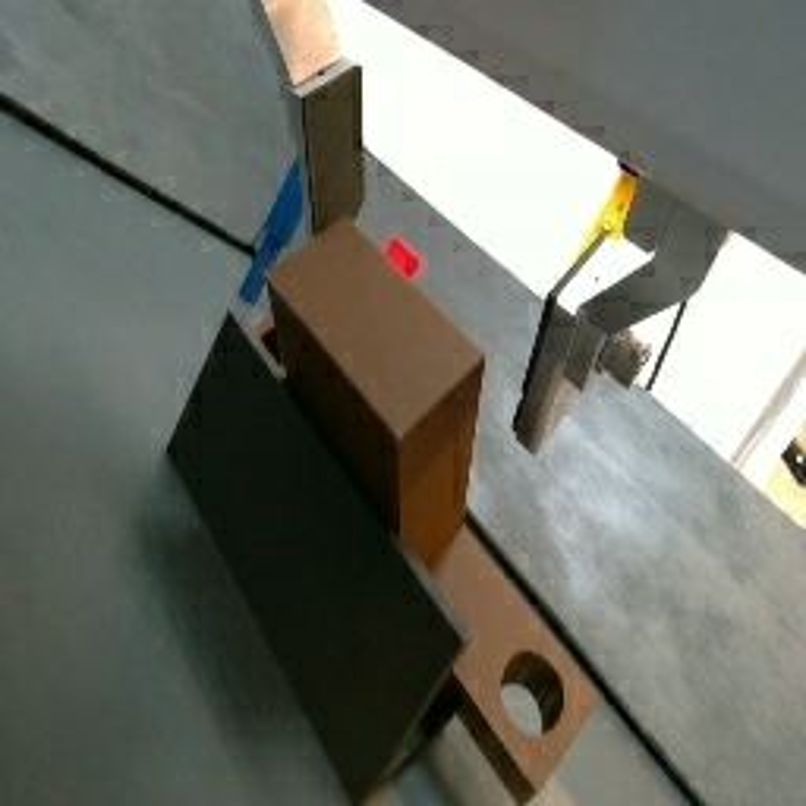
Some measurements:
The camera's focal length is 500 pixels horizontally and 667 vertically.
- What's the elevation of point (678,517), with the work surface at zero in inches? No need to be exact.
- 4 inches.
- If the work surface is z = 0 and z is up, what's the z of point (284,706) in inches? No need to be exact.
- 0 inches.
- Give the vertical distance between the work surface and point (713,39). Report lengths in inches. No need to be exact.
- 5 inches.
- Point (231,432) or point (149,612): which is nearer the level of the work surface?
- Point (149,612).
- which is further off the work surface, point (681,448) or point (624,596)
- Point (681,448).
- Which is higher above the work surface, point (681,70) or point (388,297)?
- Point (681,70).
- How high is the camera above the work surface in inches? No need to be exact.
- 4 inches.
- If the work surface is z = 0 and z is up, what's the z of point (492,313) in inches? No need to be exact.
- 4 inches.
